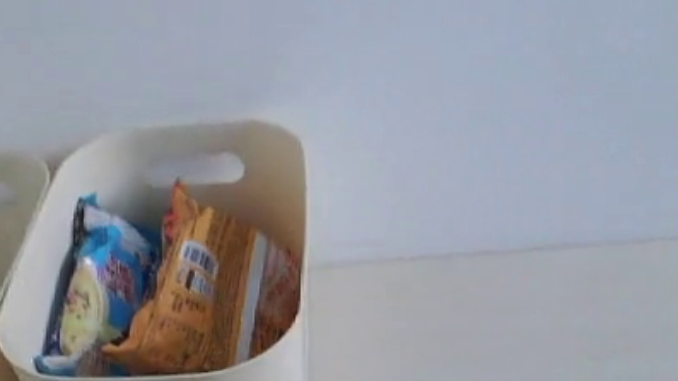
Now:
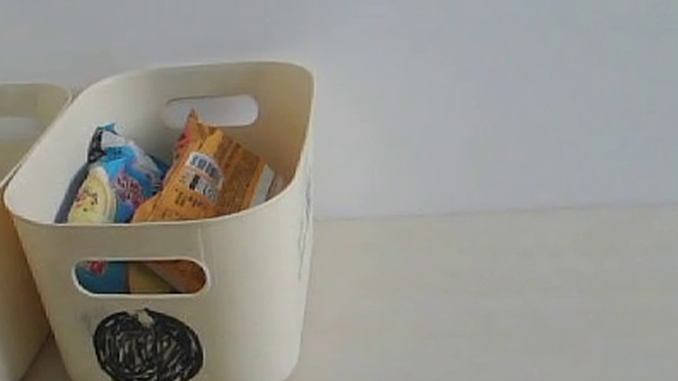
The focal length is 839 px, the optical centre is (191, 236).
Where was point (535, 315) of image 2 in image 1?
out of view
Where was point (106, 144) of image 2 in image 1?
[90, 223]
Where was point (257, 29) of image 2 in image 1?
[240, 91]
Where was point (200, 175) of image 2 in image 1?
[195, 269]
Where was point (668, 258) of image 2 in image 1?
[669, 305]
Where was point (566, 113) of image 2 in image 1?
[564, 158]
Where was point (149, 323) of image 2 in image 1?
out of view
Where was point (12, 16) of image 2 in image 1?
out of view
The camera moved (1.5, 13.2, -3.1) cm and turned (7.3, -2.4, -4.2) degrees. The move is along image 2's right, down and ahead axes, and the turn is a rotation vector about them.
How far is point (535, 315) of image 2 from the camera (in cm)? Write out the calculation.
Match in image 1: out of view, so can't triangulate
Depth ≈ 56.5 cm
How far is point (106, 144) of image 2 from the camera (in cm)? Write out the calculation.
Match in image 1: (90, 223)
Lens distortion: small
With the camera's turn undone = (90, 223) rotated by (-7.3, 2.4, 4.2) degrees = (122, 324)
Shift in y = 324 - 144 = 180 px
Pixels from centre = 324 - 236 = 88 px
Depth = (focal length · move down - pixels from centre · move ahead) / shift = (839 · 13.2 - 88 · (-3.1)) / 180 = (11074.8 - (-272.8)) / 180 = 11347.6 / 180 = 63.0 cm
